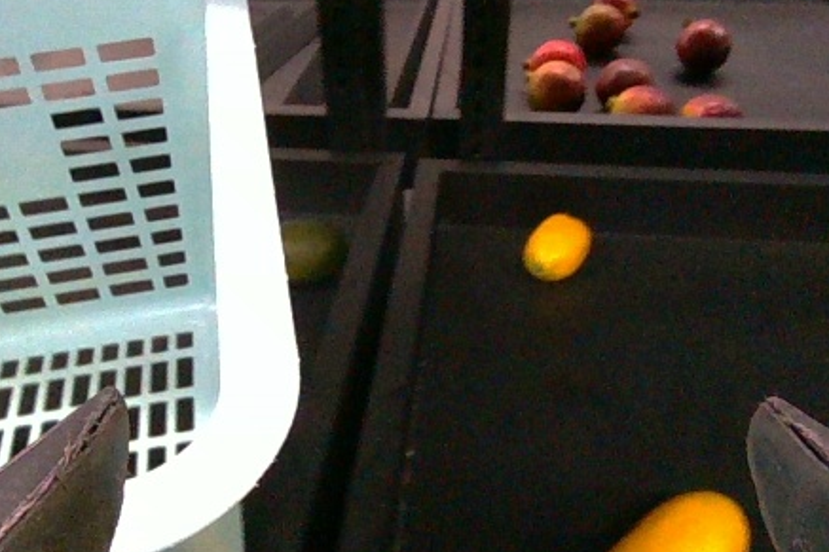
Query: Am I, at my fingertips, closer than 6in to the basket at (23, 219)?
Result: no
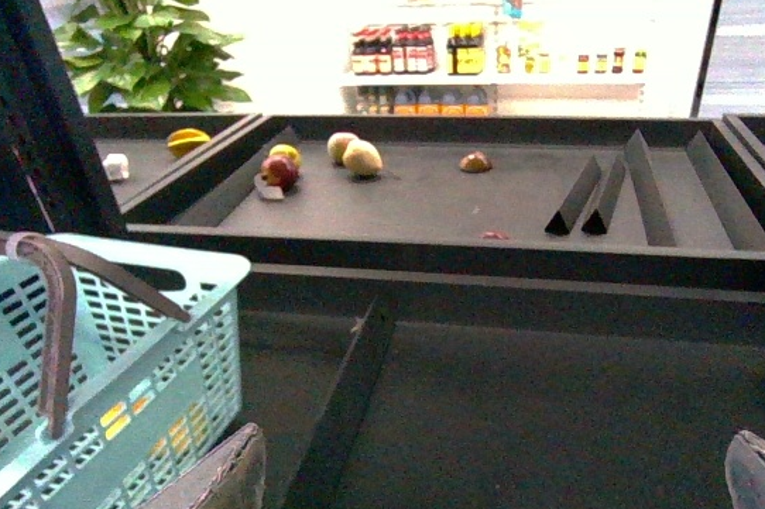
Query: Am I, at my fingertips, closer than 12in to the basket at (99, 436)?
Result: no
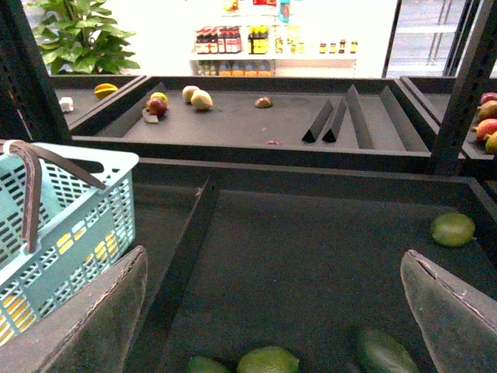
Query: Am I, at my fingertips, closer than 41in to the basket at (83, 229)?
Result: yes
